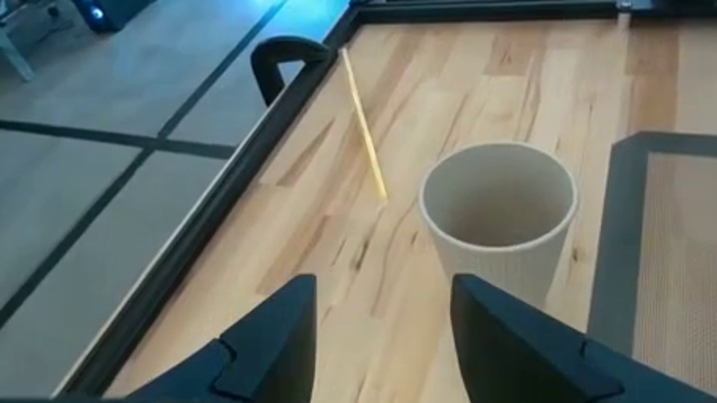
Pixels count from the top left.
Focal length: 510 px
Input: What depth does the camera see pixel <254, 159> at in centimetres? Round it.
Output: 52 cm
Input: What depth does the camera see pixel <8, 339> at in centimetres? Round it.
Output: 166 cm
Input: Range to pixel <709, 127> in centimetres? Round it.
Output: 42 cm
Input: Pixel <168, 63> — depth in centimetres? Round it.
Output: 284 cm
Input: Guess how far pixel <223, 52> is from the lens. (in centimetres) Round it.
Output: 277 cm
